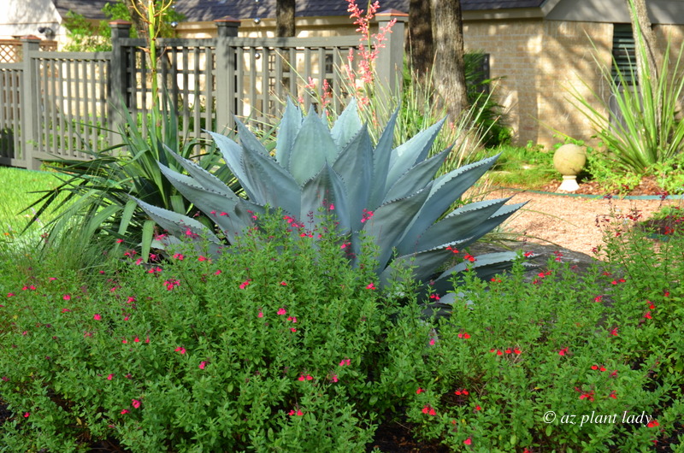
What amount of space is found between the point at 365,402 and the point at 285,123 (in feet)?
5.84

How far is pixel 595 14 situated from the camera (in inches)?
659

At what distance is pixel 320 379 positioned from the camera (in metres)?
2.86

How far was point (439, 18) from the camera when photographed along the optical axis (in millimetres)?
11734

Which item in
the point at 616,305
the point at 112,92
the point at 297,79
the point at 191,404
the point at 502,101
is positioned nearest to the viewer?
the point at 191,404

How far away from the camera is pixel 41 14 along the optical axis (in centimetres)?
2528

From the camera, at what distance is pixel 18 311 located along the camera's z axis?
3502mm

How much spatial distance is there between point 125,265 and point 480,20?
14.1 meters

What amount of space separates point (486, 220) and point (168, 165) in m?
2.25

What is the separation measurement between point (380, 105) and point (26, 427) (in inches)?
158

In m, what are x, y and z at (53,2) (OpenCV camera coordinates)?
(-8.97, -6.98, 24.61)

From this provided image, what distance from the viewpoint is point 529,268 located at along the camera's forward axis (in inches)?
165

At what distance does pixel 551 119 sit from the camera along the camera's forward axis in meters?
16.5

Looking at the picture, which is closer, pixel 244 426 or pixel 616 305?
pixel 244 426

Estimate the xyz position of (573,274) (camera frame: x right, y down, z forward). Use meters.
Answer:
(1.03, 0.21, 3.52)

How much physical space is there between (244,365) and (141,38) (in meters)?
9.11

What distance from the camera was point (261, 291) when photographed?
3.09 meters

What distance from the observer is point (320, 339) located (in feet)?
9.68

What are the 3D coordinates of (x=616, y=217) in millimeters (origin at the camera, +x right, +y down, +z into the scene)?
(1405, -46, 4059)

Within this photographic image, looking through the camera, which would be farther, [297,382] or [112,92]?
[112,92]

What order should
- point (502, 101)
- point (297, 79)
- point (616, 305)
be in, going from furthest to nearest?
point (502, 101), point (297, 79), point (616, 305)

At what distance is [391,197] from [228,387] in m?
1.70

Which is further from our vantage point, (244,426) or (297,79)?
(297,79)
